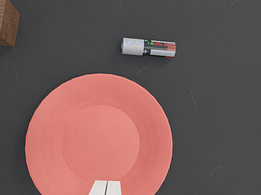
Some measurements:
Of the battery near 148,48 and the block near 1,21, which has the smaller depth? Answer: block
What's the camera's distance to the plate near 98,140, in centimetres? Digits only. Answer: 32.3
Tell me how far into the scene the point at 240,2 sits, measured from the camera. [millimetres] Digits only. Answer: 364
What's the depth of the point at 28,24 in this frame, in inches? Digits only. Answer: 12.9
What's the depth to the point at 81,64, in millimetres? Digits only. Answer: 332
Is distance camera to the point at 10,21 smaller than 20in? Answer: yes
